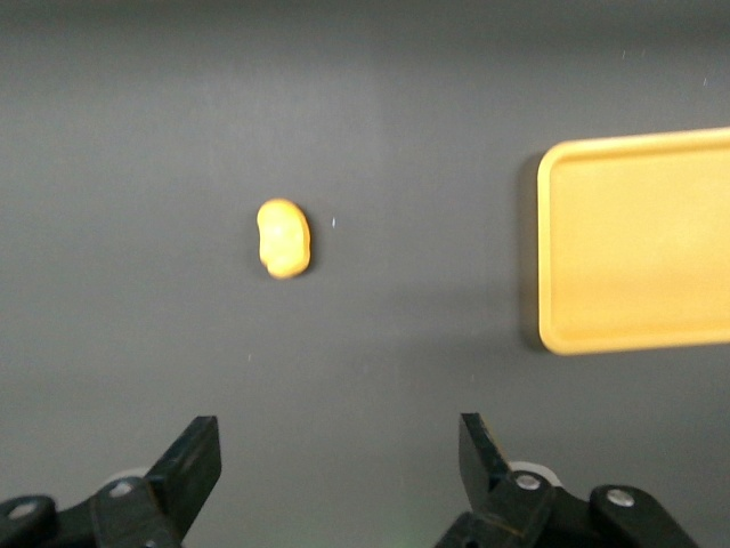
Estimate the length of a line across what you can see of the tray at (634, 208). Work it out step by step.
True span ≈ 26.7 cm
Opposite edges: (634, 136), (634, 348)
Apparent span = 348 − 136 = 212 px
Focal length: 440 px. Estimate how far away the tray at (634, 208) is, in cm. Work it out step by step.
Distance from the camera = focal length × true span ÷ apparent span = 440 × 26.7 ÷ 212 = 55.4 cm
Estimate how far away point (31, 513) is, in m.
0.10
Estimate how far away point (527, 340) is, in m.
0.60
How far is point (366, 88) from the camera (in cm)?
53.9
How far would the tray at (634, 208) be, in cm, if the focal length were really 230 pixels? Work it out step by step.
Distance from the camera = focal length × true span ÷ apparent span = 230 × 26.7 ÷ 212 = 29.0 cm
